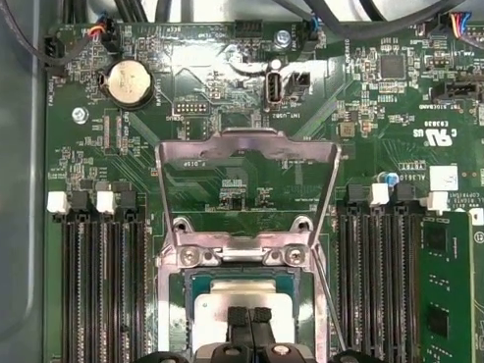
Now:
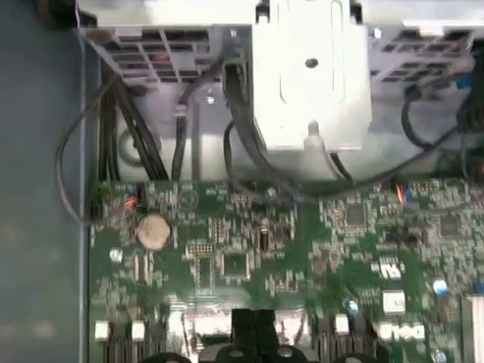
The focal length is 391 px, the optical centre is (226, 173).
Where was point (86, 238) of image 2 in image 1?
[42, 94]
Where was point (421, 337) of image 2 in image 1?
[480, 223]
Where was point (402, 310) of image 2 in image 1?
[454, 188]
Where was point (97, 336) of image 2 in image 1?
[52, 209]
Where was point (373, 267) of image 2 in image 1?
[416, 132]
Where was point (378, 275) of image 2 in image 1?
[423, 142]
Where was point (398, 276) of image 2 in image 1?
[448, 144]
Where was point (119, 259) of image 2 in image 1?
[84, 121]
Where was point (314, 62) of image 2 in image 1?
out of view
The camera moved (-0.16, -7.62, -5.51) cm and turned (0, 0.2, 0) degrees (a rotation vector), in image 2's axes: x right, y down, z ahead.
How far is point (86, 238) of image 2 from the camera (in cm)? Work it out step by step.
Match in image 1: (42, 94)
Lens distortion: small
With the camera's turn undone = (42, 94) rotated by (0, -0.2, 0) degrees = (40, 94)
Parallax in y = 94 - 238 = -144 px
Pixels from centre = 94 - 173 = -79 px
Depth = (focal length × move down - pixels from centre × move ahead) / parallax = (391 × (-7.62) - (-79) × (-5.51)) / (-144) = (-2979.42 - 435.29) / (-144) = -3414.71 / (-144) = 23.7 cm
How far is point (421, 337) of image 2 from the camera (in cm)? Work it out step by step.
Match in image 1: (480, 223)
Lens distortion: small
With the camera's turn undone = (480, 223) rotated by (0, -0.2, 0) degrees = (478, 223)
Parallax in y = 223 - 337 = -114 px
Pixels from centre = 223 - 173 = 50 px
Depth = (focal length × move down - pixels from centre × move ahead) / parallax = (391 × (-7.62) - 50 × (-5.51)) / (-114) = (-2979.42 - (-275.5)) / (-114) = -2703.92 / (-114) = 23.7 cm
